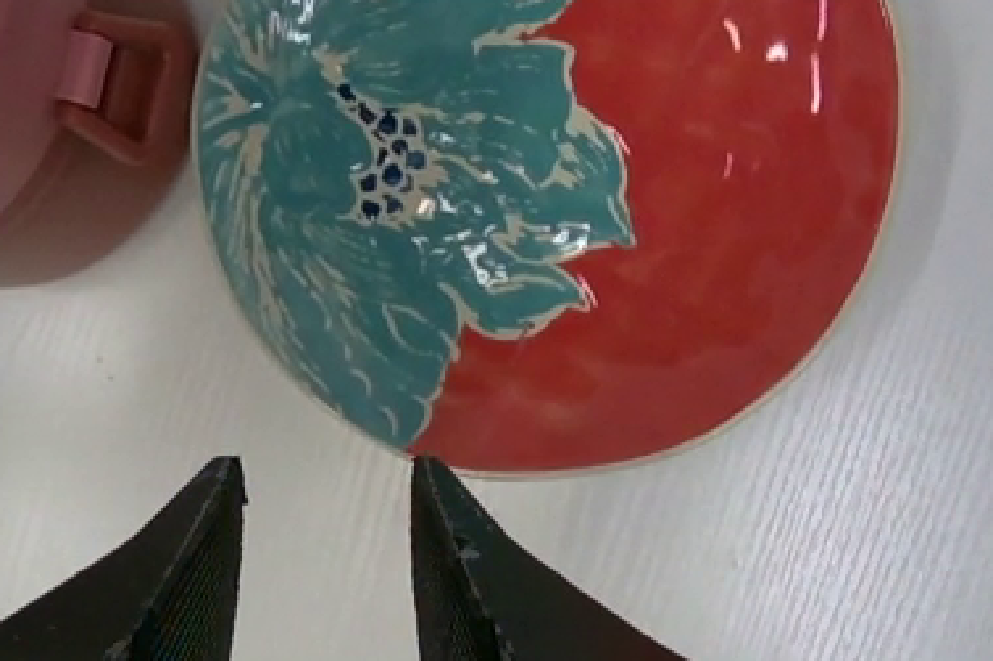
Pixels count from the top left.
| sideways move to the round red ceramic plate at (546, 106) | right by 6.8 cm |
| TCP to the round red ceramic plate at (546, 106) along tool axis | 18.3 cm |
